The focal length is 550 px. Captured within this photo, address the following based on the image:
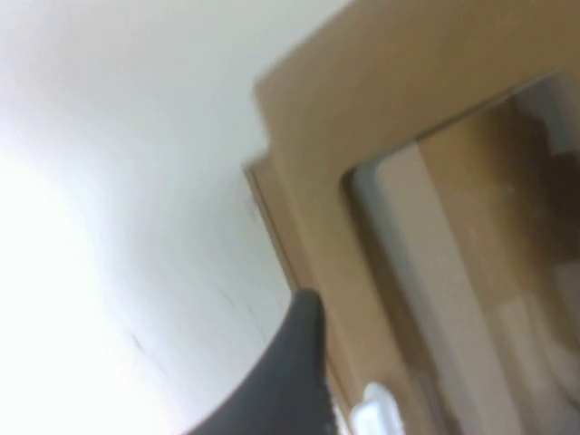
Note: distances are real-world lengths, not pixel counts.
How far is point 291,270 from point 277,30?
218 millimetres

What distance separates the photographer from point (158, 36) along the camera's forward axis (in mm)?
374

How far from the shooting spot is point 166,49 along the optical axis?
14.80 inches

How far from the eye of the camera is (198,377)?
325 millimetres

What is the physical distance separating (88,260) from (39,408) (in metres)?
0.077

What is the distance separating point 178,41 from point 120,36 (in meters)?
0.048

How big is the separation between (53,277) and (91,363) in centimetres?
4.8

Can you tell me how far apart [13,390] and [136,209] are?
4.61 inches

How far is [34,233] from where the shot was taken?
0.919ft

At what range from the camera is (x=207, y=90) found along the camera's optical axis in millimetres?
395

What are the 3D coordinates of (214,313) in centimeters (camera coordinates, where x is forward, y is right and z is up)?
(34.6, -4.3, -5.7)

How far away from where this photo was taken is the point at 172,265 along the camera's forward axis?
33.4 cm

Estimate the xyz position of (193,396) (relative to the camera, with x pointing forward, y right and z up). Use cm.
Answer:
(31.9, -5.2, -10.0)

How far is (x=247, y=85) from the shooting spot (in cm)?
42.7

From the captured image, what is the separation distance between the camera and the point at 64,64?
317mm

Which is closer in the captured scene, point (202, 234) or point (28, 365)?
point (28, 365)

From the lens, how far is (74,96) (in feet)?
1.038

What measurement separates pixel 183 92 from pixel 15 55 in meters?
0.110

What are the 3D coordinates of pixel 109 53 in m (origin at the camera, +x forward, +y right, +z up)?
(0.341, -0.107, 0.105)

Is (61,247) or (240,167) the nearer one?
(61,247)

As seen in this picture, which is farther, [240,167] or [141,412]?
[240,167]
